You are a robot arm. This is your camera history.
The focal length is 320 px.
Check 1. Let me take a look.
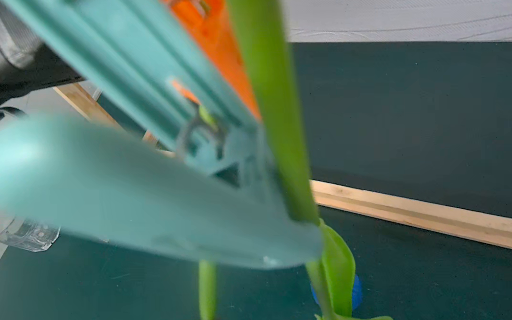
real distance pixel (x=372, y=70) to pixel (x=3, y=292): 0.665 m.
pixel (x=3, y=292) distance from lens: 0.463 m.
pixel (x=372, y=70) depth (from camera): 0.505 m.
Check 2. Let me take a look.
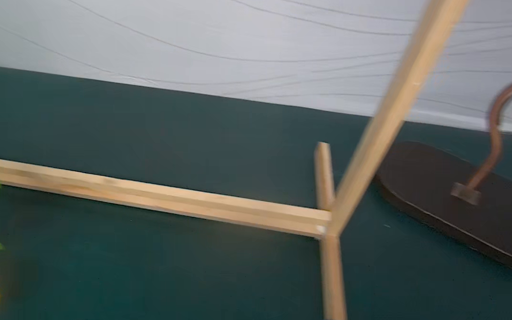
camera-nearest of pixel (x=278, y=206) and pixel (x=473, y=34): Pixel (x=278, y=206).
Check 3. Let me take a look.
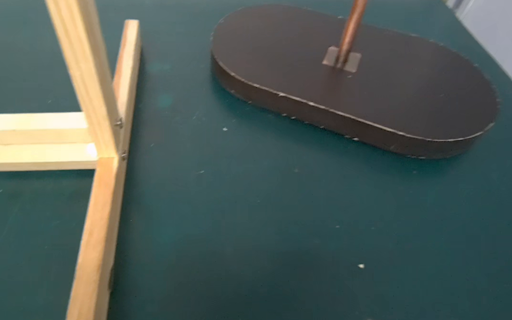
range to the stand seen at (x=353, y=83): 0.271 m.
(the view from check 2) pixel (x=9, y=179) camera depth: 0.404 m.
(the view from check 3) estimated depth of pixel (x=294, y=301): 0.179 m.
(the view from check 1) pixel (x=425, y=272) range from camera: 0.354 m.
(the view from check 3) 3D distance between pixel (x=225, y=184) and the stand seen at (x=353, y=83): 0.130 m.
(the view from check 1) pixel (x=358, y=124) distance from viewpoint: 0.463 m.
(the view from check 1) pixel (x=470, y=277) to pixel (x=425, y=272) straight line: 0.035 m.
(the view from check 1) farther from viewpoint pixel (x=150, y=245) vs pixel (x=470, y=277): Pixel (x=470, y=277).
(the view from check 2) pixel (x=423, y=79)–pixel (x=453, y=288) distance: 0.254 m.
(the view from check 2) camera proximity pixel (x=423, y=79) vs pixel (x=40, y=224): Pixel (x=423, y=79).
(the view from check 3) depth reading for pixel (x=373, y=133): 0.246 m.
